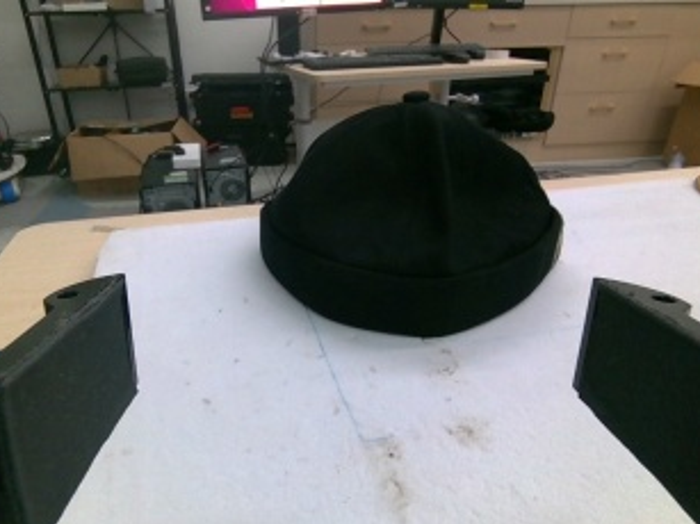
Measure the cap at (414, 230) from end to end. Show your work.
Actual size ≈ 15.2 cm
Endpoints: (309, 151), (514, 306)
Apparent size = √((514 - 309)² + (306 - 151)²) = 257 px
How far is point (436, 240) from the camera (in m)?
0.258
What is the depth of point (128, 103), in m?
2.872
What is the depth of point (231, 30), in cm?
281.6
